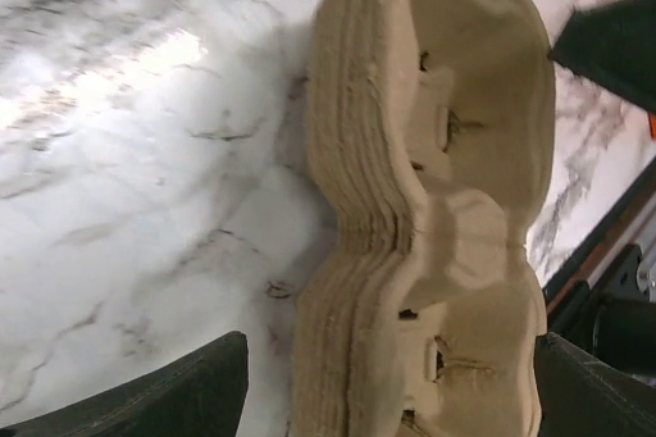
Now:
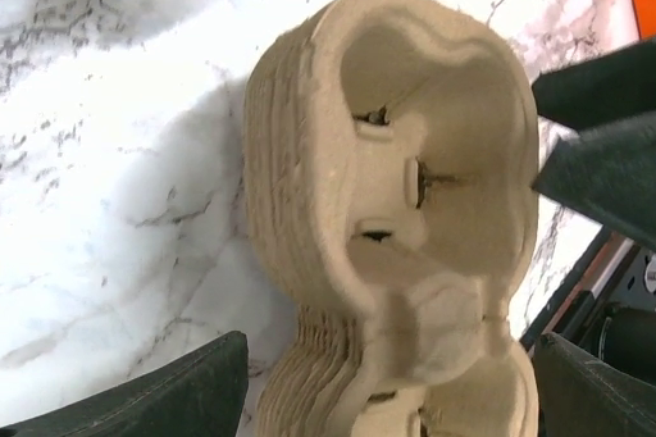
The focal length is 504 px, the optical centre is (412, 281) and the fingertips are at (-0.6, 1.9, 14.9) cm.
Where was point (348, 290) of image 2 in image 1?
[406, 179]
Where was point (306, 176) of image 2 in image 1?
[381, 72]
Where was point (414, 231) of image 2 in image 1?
[442, 170]
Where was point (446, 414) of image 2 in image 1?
[461, 341]
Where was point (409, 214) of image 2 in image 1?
[438, 155]
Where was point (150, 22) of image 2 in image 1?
out of view
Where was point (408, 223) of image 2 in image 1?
[437, 163]
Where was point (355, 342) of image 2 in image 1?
[404, 234]
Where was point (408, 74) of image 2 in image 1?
[453, 18]
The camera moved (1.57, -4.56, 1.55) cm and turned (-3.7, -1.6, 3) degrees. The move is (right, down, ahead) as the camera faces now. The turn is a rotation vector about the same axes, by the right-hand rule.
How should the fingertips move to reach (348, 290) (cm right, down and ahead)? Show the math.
In image 1: (406, 179)
Lens distortion: small
Without the rotation = (406, 179) rotated by (3.7, 1.6, -3) degrees = (414, 145)
Shift in y = 145 − 290 = -145 px
Pixels from centre = 145 − 281 = -136 px
Depth = (focal length × move down − pixels from centre × move ahead) / shift = (504 × (-4.56) − (-136) × 1.55) / (-145) = (-2298.24 − (-210.8)) / (-145) = -2087.44 / (-145) = 14.4 cm
Right of the camera = (x − centre x) × depth / focal length = (348 − 412) × 14.4 / 504 = -1.8 cm
Down from the camera = (y − centre y) × depth / focal length = (290 − 281) × 14.4 / 504 = 0.3 cm
From the fingertips = (right, down, depth) − fingertips = (-1.8, 0.3, 14.4) − (-0.6, 1.9, 14.9) = (-1.2, -1.6, -0.5) cm
Would the fingertips close on that exact spot? maybe
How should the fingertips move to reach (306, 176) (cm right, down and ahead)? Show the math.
In image 1: (381, 72)
Lens distortion: small
Without the rotation = (381, 72) rotated by (3.7, 1.6, -3) degrees = (382, 35)
Shift in y = 35 − 176 = -141 px
Pixels from centre = 35 − 281 = -246 px
Depth = (focal length × move down − pixels from centre × move ahead) / shift = (504 × (-4.56) − (-246) × 1.55) / (-141) = (-2298.24 − (-381.3)) / (-141) = -1916.94 / (-141) = 13.6 cm
Right of the camera = (x − centre x) × depth / focal length = (306 − 412) × 13.6 / 504 = -2.9 cm
Down from the camera = (y − centre y) × depth / focal length = (176 − 281) × 13.6 / 504 = -2.8 cm
From the fingertips = (right, down, depth) − fingertips = (-2.9, -2.8, 13.6) − (-0.6, 1.9, 14.9) = (-2.3, -4.7, -1.3) cm
Would the fingertips close on that exact spot? no
